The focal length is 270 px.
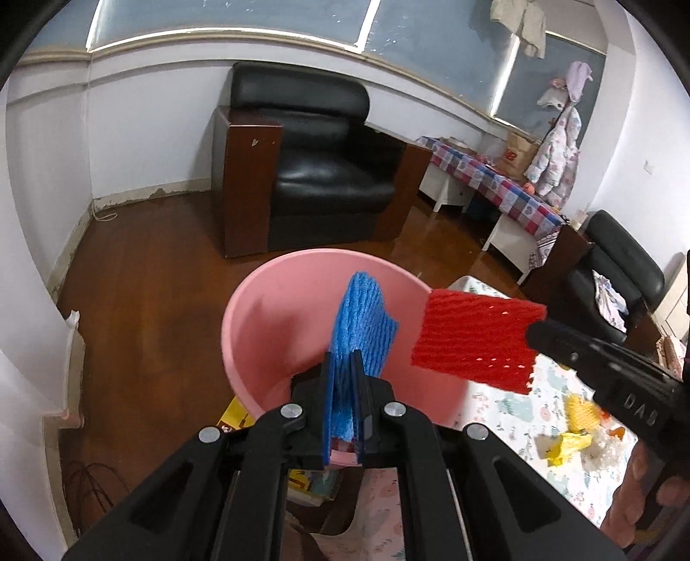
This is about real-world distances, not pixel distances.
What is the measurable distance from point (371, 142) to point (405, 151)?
244 mm

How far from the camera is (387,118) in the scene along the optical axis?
1.588m

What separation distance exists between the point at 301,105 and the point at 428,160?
702 mm

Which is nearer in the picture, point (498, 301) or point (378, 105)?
point (498, 301)

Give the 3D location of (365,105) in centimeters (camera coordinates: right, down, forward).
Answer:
(12.9, -108.6, 126.3)

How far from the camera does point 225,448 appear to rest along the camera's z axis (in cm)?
6.5

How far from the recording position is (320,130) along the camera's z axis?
3.893 feet

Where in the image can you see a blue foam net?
(362, 328)

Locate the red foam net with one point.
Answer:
[475,341]

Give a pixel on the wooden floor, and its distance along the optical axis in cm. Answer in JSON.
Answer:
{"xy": [142, 276], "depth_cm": 82.6}

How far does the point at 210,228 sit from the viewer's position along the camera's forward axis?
44.76 inches

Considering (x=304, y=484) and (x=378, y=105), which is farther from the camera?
(x=378, y=105)

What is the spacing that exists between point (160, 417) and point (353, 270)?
25.35 inches

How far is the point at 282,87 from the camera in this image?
3.307 feet

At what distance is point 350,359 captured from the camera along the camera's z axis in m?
0.113

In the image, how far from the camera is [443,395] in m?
0.229

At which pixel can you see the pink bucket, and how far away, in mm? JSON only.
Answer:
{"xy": [276, 328], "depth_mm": 309}

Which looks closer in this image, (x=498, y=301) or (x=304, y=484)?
(x=498, y=301)

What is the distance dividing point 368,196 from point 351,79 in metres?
0.874

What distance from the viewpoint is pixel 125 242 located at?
92.4 cm

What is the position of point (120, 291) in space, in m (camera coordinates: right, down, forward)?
(-0.848, -0.009, 0.745)
